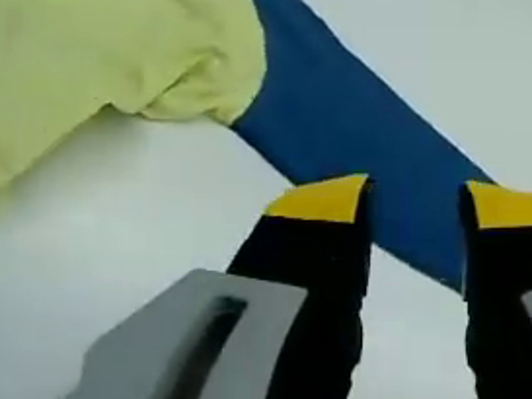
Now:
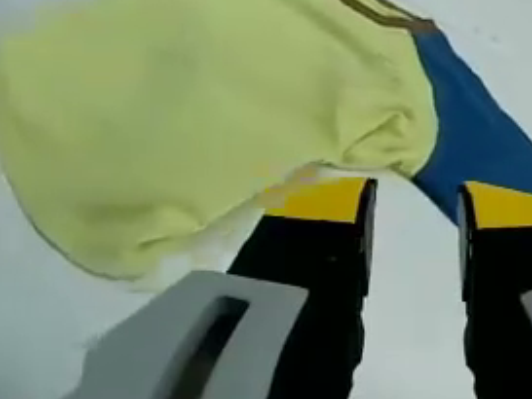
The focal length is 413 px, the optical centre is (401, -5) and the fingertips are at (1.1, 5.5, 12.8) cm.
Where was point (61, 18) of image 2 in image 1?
out of view
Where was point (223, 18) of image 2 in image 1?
out of view
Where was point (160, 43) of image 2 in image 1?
out of view
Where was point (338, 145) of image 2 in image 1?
[143, 93]
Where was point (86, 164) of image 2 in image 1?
out of view
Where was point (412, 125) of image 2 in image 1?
[225, 68]
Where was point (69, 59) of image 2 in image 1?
out of view
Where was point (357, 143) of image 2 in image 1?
[166, 91]
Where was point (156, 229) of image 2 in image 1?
out of view
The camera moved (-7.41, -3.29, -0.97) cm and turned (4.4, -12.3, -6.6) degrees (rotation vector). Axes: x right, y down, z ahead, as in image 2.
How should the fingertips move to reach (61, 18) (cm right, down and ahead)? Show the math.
Match in image 1: out of view, so can't triangulate
Depth ≈ 21.3 cm
Right of the camera ≈ -23.6 cm
Down from the camera ≈ 1.6 cm
From the fingertips = (right, down, depth) - fingertips = (-23.6, 1.6, 21.3) - (1.1, 5.5, 12.8) = (-24.7, -3.9, 8.5) cm
Would closing now pinch that exact spot? no
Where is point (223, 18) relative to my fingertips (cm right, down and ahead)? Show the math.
Match in image 1: out of view, so can't triangulate
Depth ≈ 29.1 cm
Right of the camera ≈ -13.5 cm
Down from the camera ≈ 1.7 cm
From the fingertips = (right, down, depth) - fingertips = (-13.5, 1.7, 29.1) - (1.1, 5.5, 12.8) = (-14.6, -3.8, 16.3) cm
Would closing now pinch that exact spot? no
